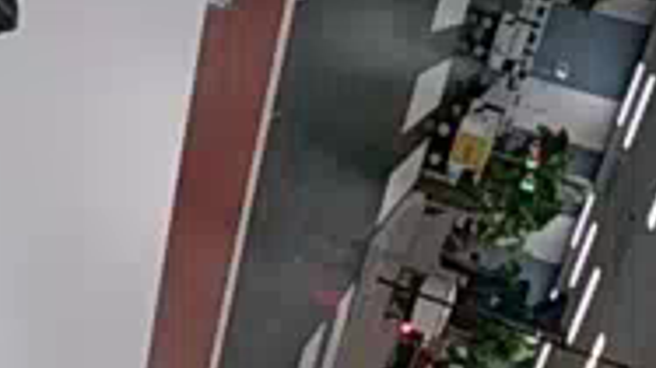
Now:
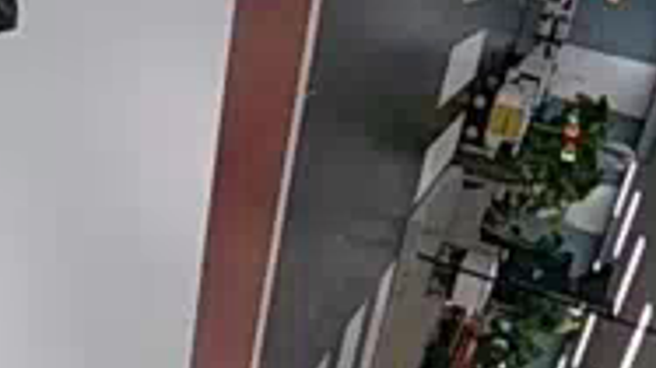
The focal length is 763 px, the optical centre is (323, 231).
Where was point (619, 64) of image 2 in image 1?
[579, 99]
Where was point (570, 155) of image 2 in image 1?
[530, 186]
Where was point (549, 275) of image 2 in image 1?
[506, 302]
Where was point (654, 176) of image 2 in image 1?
[610, 209]
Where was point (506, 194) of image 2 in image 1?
[467, 221]
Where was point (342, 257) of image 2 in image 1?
[302, 278]
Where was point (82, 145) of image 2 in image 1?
[50, 153]
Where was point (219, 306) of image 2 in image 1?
[176, 322]
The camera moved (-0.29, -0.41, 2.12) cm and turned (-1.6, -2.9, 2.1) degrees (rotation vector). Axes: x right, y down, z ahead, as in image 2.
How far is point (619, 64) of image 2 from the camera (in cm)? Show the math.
Match in image 1: (579, 99)
Lens distortion: small
With the camera's turn undone = (579, 99) rotated by (1.6, 2.9, -2.1) degrees = (619, 64)
Parallax in x = 619 - 619 = 0 px, too small to triangulate
Depth: about 878.2 cm
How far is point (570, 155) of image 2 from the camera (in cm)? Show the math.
Match in image 1: (530, 186)
Lens distortion: small
With the camera's turn undone = (530, 186) rotated by (1.6, 2.9, -2.1) degrees = (570, 155)
Parallax in x = 570 - 570 = 0 px, too small to triangulate
Depth: about 875.6 cm
